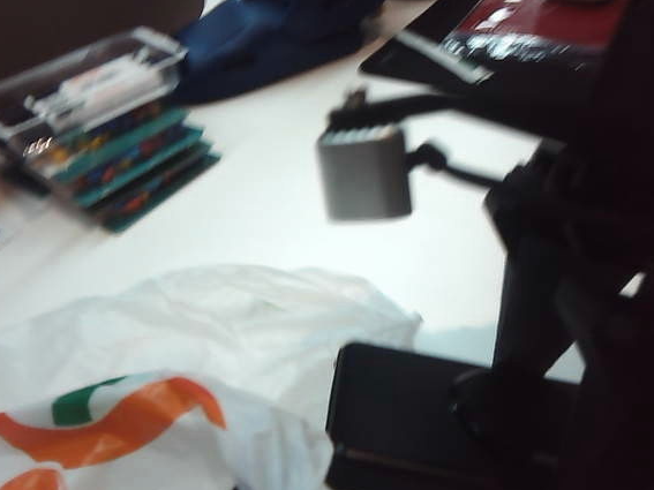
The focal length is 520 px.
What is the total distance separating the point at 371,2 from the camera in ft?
2.068

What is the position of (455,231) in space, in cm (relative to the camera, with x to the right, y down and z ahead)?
(9.8, -1.1, 40.2)

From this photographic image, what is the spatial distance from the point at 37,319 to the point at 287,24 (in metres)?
0.403

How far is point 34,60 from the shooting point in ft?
1.816

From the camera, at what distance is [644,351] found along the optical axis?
10.3 cm

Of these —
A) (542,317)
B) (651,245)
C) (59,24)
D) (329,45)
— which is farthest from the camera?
(329,45)

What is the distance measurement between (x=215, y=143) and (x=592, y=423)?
1.529 feet

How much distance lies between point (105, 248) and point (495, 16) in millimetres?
551

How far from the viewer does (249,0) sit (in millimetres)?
616

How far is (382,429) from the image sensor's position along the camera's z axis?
173 mm

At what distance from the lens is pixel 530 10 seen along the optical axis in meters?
0.680

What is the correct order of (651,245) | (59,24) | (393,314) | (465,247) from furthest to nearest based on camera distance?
(59,24), (465,247), (393,314), (651,245)

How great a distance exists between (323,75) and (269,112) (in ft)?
0.312

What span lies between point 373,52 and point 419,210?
0.302 m

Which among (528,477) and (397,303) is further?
(397,303)

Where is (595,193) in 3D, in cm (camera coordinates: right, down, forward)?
(7.2, -1.4, 14.1)

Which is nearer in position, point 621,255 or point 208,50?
point 621,255

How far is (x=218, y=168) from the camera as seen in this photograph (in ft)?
1.626

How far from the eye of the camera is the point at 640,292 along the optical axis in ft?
0.375

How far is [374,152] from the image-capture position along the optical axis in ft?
0.417

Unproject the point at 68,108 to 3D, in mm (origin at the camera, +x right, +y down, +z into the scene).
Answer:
(-221, -116, 454)

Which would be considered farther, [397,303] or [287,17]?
[287,17]
